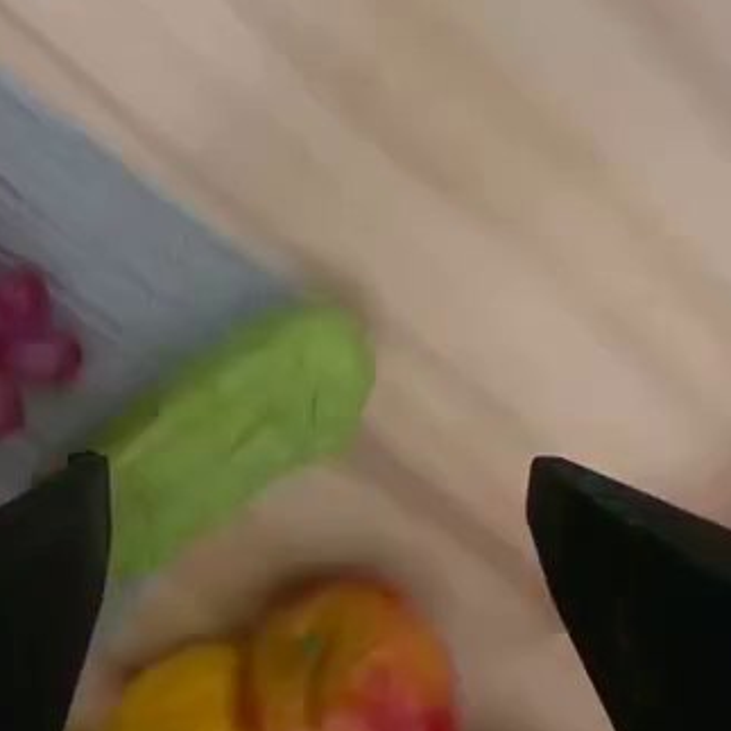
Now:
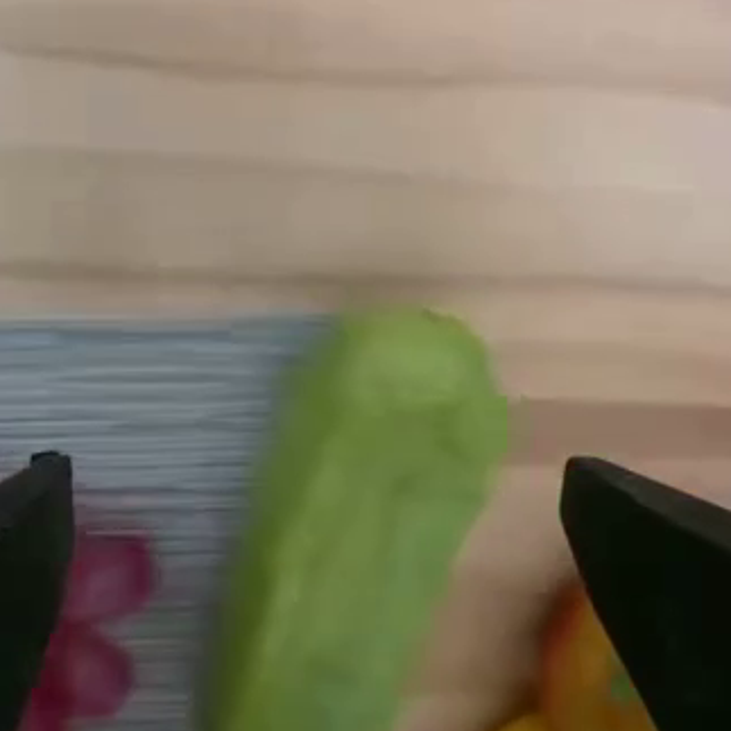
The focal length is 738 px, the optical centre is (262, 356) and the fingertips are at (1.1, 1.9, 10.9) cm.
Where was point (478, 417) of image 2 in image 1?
[341, 404]
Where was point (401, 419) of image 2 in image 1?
[298, 372]
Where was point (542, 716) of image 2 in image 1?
[243, 648]
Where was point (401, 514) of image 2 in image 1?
[257, 432]
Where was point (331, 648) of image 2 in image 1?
[155, 487]
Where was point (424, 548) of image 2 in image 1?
[254, 464]
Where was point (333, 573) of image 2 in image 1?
[194, 440]
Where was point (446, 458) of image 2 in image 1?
[306, 416]
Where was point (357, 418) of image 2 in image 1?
[273, 355]
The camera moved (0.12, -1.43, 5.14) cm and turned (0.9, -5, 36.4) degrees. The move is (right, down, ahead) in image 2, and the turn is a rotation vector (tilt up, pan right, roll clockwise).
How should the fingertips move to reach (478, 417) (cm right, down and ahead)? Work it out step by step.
Same point in image 1: (341, 404)
Lens distortion: small
Corrected for the turn = (341, 404) rotated by (-0.9, 5, -36.4) degrees = (420, 339)
Parallax in y = 339 - 417 = -78 px
Pixels from centre = 339 - 356 = -17 px
Depth = (focal length × move down - pixels from centre × move ahead) / parallax = (738 × (-1.43) - (-17) × 5.14) / (-78) = (-1055.34 - (-87.38)) / (-78) = -967.96 / (-78) = 12.4 cm
Right of the camera = (x - centre x) × depth / focal length = (478 - 262) × 12.4 / 738 = 3.6 cm
Down from the camera = (y - centre y) × depth / focal length = (417 - 356) × 12.4 / 738 = 1.0 cm
Offset = (right, down, depth) - fingertips = (3.6, 1.0, 12.4) - (1.1, 1.9, 10.9) = (2.5, -0.9, 1.5) cm
Between the fingers? no
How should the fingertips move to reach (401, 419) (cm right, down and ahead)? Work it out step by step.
Same point in image 1: (298, 372)
Lens distortion: small
Corrected for the turn = (298, 372) rotated by (-0.9, 5, -36.4) degrees = (365, 338)
Parallax in y = 338 - 419 = -81 px
Pixels from centre = 338 - 356 = -18 px
Depth = (focal length × move down - pixels from centre × move ahead) / parallax = (738 × (-1.43) - (-18) × 5.14) / (-81) = (-1055.34 - (-92.52)) / (-81) = -962.82 / (-81) = 11.9 cm
Right of the camera = (x - centre x) × depth / focal length = (401 - 262) × 11.9 / 738 = 2.2 cm
Down from the camera = (y - centre y) × depth / focal length = (419 - 356) × 11.9 / 738 = 1.0 cm
Offset = (right, down, depth) - fingertips = (2.2, 1.0, 11.9) - (1.1, 1.9, 10.9) = (1.1, -0.9, 1.0) cm
Between the fingers? maybe
